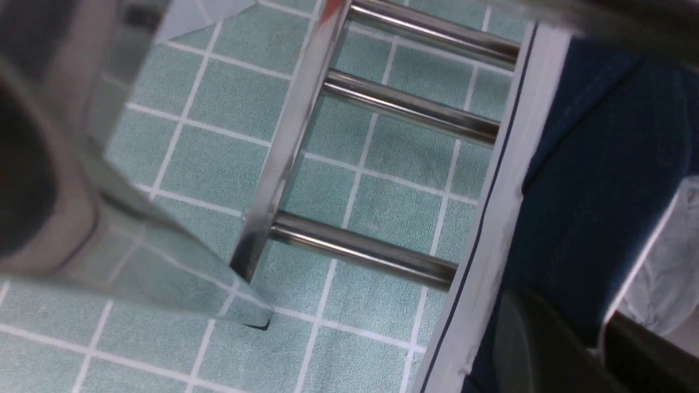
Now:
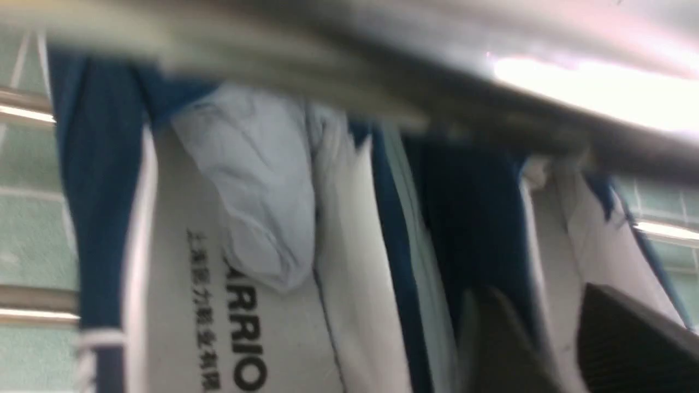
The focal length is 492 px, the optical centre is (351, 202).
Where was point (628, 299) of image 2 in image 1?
on the gripper
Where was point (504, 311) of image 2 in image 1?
on the gripper
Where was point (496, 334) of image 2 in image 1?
on the gripper
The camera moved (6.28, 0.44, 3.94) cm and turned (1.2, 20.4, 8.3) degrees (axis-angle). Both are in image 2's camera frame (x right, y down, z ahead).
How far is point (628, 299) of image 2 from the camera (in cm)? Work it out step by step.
In image 1: it moves with the camera, so can't triangulate
Estimated depth ~ 10.8 cm
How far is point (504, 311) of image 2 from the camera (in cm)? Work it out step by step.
In image 1: it moves with the camera, so can't triangulate
Estimated depth ~ 10.1 cm
